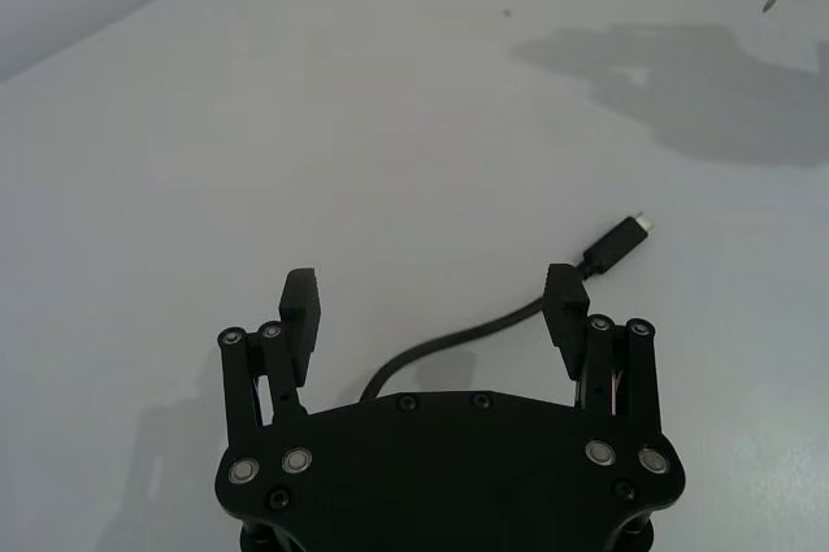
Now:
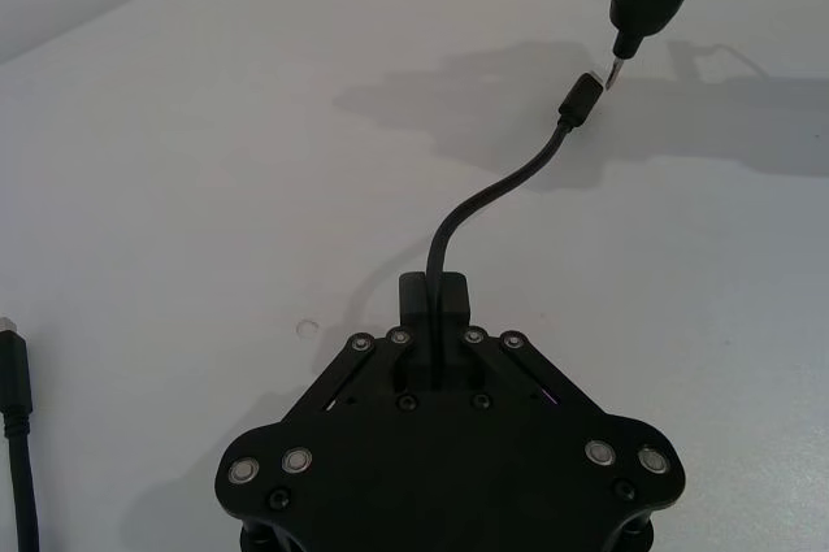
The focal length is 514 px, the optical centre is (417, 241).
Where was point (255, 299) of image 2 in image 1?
[184, 379]
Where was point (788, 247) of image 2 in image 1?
[703, 293]
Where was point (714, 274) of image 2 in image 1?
hidden
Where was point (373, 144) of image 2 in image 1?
[302, 205]
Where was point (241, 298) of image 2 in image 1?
[169, 378]
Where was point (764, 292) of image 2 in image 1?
[682, 341]
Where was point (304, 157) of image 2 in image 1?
[232, 222]
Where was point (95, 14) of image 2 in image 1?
[5, 67]
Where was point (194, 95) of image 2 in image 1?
[115, 157]
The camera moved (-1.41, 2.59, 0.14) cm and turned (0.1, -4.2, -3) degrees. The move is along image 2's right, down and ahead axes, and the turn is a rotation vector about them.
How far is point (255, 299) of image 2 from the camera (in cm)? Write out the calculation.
Match in image 1: (184, 379)
Lens distortion: small
Corrected for the turn = (184, 379) rotated by (-0.1, 4.2, 3) degrees = (221, 365)
Parallax in y = 365 - 299 = 66 px
Pixels from centre = 365 - 241 = 124 px
Depth = (focal length * move down - pixels from centre * move ahead) / parallax = (514 * 2.59 - 124 * 0.14) / 66 = (1331.26 - 17.36) / 66 = 1313.9 / 66 = 19.9 cm
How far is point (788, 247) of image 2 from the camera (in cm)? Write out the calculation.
Match in image 1: (703, 293)
Lens distortion: small
Corrected for the turn = (703, 293) rotated by (-0.1, 4.2, 3) degrees = (751, 313)
Parallax in y = 313 - 247 = 66 px
Pixels from centre = 313 - 241 = 72 px
Depth = (focal length * move down - pixels from centre * move ahead) / parallax = (514 * 2.59 - 72 * 0.14) / 66 = (1331.26 - 10.08) / 66 = 1321.18 / 66 = 20.0 cm
